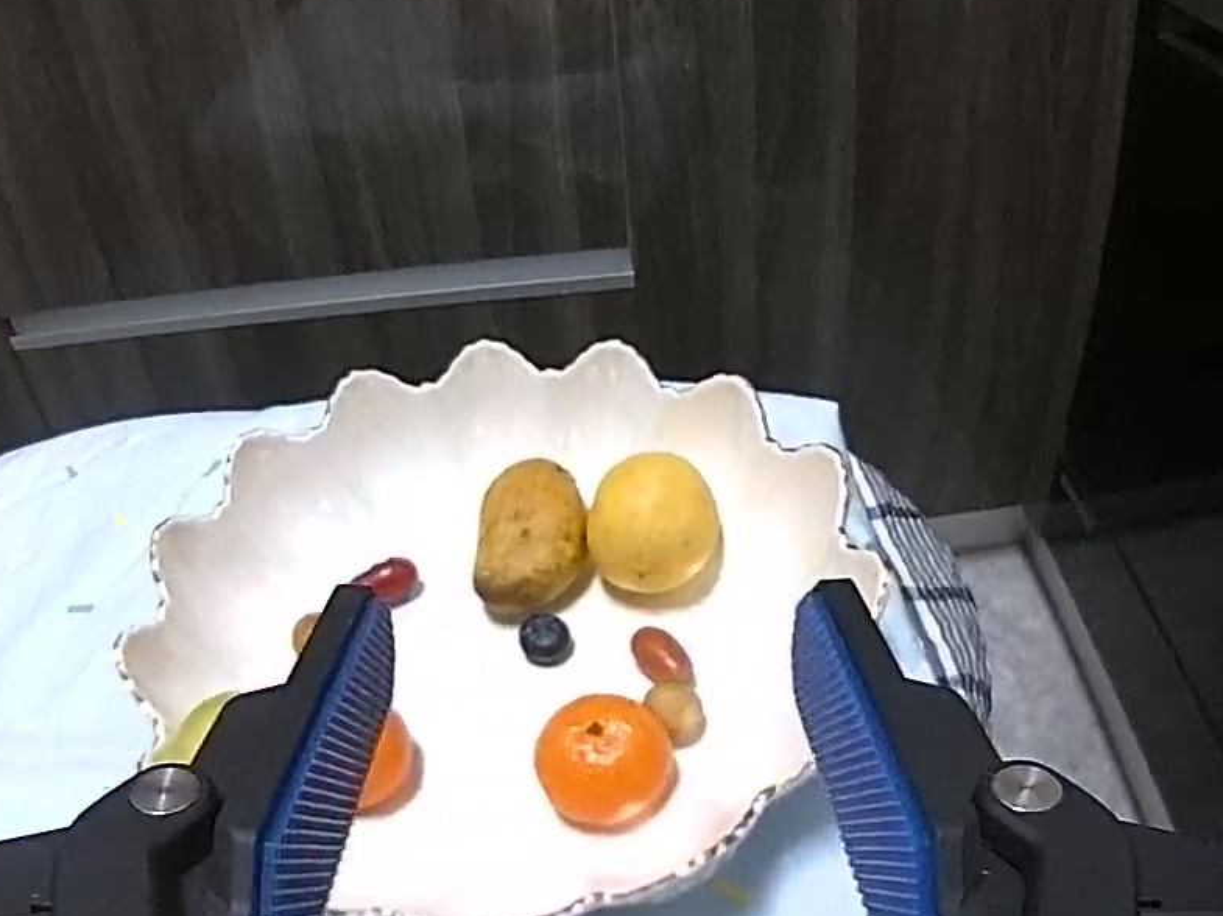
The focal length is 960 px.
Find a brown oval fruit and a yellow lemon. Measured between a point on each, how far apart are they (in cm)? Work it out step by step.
Brown oval fruit: at (532, 535), depth: about 38.9 cm
Yellow lemon: at (652, 528), depth: about 37.0 cm
Gap in the image plane: about 4.8 cm
Depth gap = 38.9 - 37.0 = 1.9 cm
Straight-line distance = sqrt(gap in the image plane^2 + depth gap^2) = sqrt(4.8^2 + 1.9^2) = 5.2 cm
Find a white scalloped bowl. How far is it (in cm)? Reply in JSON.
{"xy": [265, 510], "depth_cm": 40.6}
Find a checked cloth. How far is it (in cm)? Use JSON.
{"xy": [937, 605], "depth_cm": 38.2}
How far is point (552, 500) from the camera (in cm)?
40.1
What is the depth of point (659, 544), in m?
0.370
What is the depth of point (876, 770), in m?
0.084
